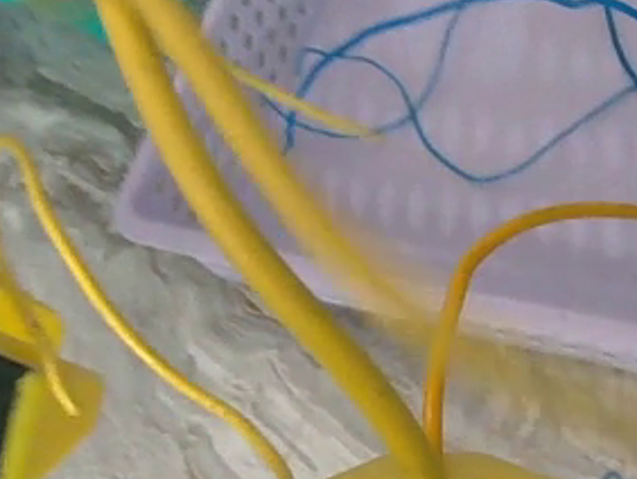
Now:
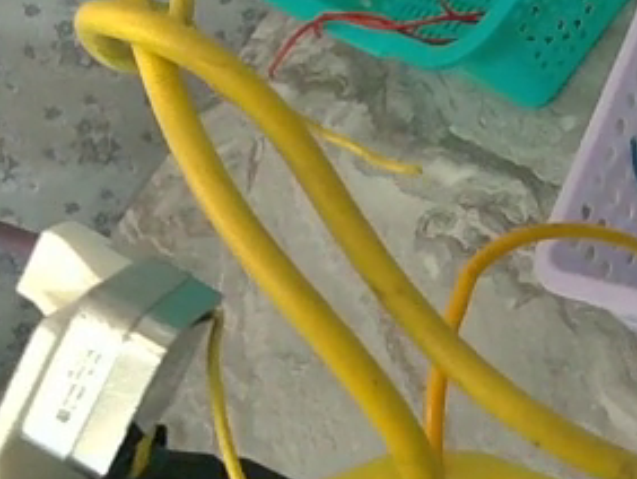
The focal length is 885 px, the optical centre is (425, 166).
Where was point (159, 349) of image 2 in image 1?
moved
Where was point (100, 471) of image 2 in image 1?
moved
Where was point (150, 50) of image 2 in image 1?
moved
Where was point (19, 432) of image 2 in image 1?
moved
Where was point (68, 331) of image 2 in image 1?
moved
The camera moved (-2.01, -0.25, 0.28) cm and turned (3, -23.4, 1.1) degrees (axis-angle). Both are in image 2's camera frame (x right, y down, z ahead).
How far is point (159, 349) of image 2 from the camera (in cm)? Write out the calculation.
In image 1: it moved, so can't triangulate
Estimated depth ≈ 20.2 cm
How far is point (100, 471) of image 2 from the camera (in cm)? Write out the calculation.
In image 1: it moved, so can't triangulate
Estimated depth ≈ 20.7 cm
